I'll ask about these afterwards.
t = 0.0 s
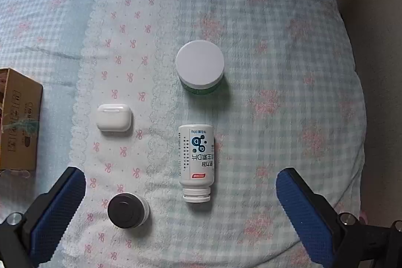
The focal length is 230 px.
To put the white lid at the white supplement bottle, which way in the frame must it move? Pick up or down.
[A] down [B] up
A
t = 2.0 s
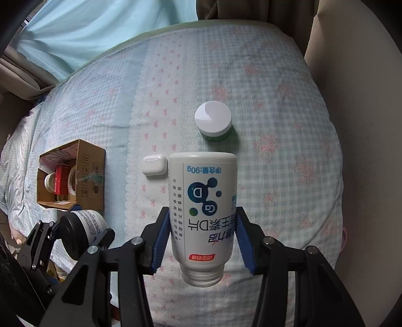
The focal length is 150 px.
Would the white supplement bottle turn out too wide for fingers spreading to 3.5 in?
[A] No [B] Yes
A
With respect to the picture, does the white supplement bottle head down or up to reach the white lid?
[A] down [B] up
B
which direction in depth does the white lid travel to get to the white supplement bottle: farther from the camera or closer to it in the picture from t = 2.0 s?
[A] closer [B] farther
A
